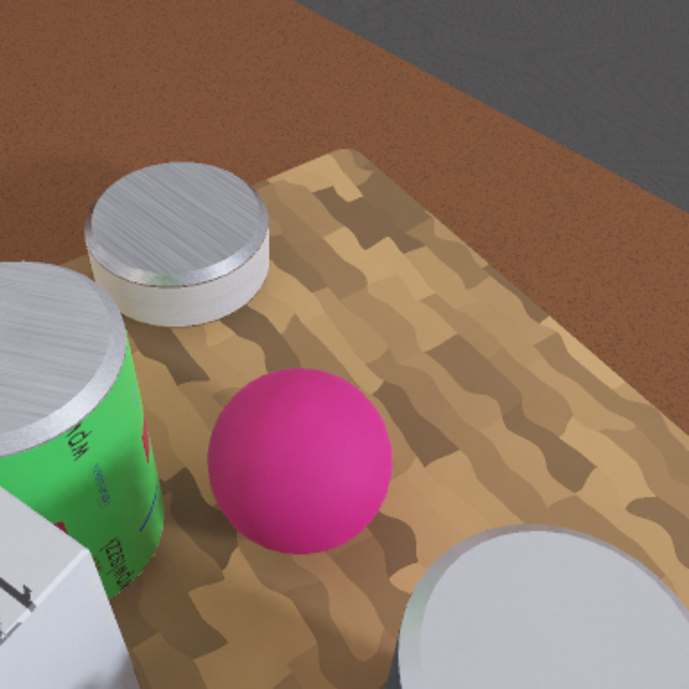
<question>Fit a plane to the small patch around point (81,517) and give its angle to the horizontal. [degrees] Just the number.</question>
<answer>90</answer>
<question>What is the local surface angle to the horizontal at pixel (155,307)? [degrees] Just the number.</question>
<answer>90</answer>
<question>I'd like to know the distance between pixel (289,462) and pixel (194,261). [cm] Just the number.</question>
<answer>12.9</answer>
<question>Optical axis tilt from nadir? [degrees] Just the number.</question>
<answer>40</answer>
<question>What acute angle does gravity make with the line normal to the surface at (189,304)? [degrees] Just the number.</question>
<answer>90</answer>
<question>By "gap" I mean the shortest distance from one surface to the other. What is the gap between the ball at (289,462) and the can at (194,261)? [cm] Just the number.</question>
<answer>6.8</answer>
